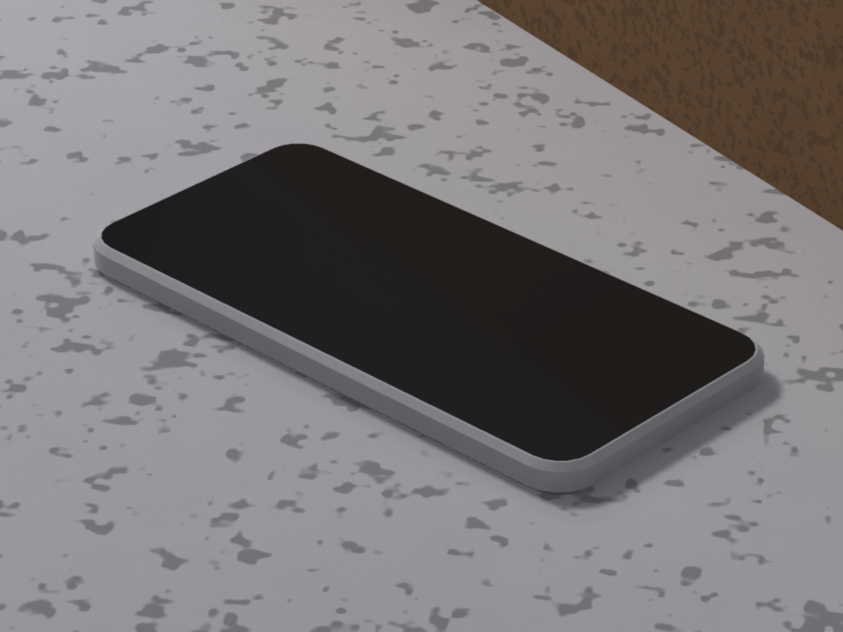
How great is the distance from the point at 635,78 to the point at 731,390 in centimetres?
15.2

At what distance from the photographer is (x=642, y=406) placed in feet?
2.380

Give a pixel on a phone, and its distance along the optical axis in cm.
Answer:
[432, 315], 75.9 cm

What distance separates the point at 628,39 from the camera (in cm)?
86.7

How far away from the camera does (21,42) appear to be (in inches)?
35.50

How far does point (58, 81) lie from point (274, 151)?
8.1 centimetres

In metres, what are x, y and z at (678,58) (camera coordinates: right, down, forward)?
(0.064, -0.064, 0.850)

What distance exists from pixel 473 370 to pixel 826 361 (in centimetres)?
8.1

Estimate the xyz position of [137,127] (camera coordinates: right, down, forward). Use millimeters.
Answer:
(-72, -48, 858)

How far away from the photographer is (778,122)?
32.32 inches

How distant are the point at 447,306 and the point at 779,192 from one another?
0.107m

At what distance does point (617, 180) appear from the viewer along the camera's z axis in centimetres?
83.3

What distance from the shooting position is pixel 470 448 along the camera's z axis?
2.360 feet

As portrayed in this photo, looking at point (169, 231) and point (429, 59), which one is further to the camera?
point (429, 59)

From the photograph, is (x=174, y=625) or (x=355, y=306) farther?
(x=355, y=306)

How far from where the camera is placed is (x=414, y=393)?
73.0cm

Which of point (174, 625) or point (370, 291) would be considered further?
point (370, 291)

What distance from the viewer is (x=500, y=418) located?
0.721 m
